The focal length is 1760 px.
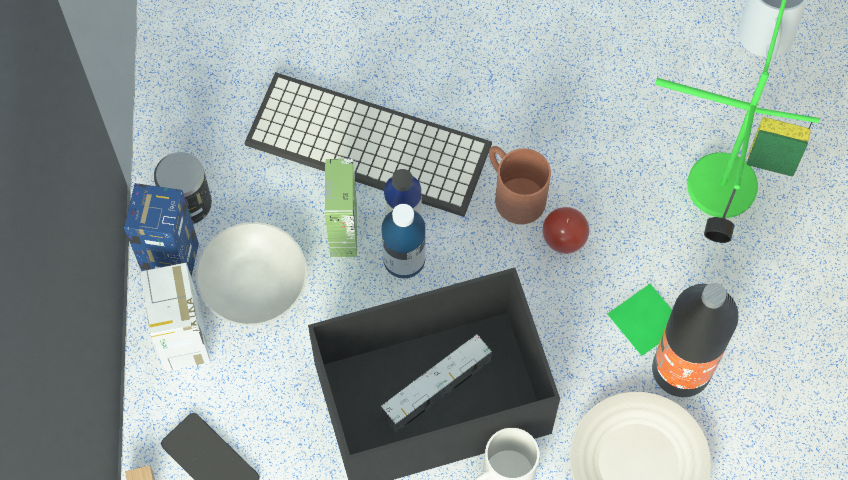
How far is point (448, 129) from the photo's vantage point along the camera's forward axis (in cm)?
270.6

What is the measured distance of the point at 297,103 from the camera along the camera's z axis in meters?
2.720

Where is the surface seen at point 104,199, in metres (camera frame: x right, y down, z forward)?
(-0.586, -0.074, 3.220)

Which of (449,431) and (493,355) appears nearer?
(449,431)

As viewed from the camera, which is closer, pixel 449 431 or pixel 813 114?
pixel 449 431

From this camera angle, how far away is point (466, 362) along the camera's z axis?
8.282 ft

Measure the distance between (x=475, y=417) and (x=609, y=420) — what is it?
19.3 centimetres

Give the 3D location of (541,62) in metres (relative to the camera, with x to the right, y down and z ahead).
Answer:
(0.185, -0.280, 2.767)

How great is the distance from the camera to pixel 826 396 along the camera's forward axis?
2558 millimetres

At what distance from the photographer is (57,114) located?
279.5cm

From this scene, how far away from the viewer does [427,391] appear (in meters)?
2.508

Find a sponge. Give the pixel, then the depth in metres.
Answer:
(778, 146), 2.465 metres

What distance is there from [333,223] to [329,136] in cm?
22.4

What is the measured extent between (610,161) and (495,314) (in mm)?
313

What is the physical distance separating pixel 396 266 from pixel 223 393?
31.3 cm

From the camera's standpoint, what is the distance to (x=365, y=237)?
2.652 m

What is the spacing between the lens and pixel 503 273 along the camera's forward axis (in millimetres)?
2448

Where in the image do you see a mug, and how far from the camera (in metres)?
[765,23], 2.405 metres

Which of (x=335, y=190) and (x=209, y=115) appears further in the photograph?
(x=209, y=115)
